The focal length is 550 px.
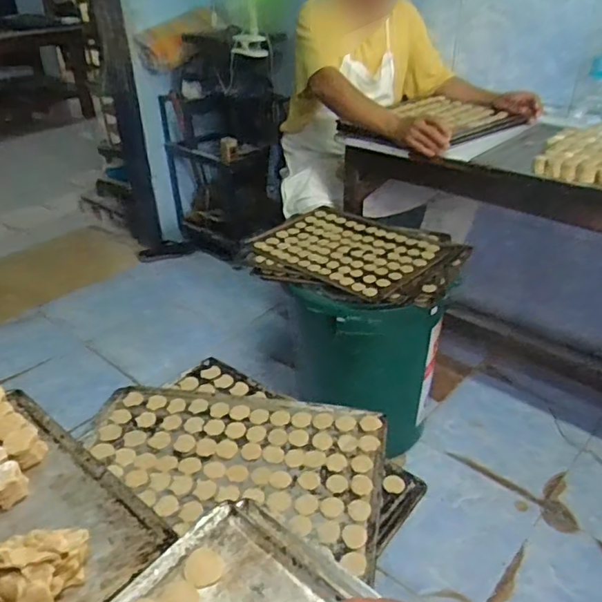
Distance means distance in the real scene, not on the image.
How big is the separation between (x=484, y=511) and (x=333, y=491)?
836mm

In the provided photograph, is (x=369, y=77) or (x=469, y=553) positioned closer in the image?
(x=469, y=553)

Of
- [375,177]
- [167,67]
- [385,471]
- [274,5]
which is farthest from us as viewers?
[167,67]

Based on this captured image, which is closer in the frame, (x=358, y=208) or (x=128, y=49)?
(x=358, y=208)

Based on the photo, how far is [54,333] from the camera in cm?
223.6

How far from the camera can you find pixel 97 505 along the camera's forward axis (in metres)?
0.537

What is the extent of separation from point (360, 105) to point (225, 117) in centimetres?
106.3

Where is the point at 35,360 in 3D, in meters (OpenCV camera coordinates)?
(-1.012, 0.228, 2.079)

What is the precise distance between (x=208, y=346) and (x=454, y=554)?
1.061 meters

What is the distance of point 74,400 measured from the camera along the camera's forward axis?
1828 millimetres

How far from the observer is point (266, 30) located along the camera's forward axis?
6.888 ft

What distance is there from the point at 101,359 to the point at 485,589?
149.3 cm

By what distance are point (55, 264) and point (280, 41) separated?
4.594ft

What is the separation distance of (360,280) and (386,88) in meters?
0.737

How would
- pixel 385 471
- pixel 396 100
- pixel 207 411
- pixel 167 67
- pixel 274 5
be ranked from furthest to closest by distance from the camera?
pixel 167 67, pixel 274 5, pixel 396 100, pixel 207 411, pixel 385 471

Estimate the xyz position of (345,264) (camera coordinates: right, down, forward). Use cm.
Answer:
(10.9, -8.8, 133.0)

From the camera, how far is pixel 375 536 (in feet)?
2.272

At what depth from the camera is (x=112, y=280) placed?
2.537m

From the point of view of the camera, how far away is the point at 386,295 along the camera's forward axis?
1217 millimetres

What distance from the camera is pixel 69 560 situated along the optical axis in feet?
1.552

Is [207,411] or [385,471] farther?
[207,411]

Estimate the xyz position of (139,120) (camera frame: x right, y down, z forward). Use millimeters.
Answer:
(-706, -790, 2386)

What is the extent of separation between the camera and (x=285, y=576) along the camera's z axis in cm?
44.3
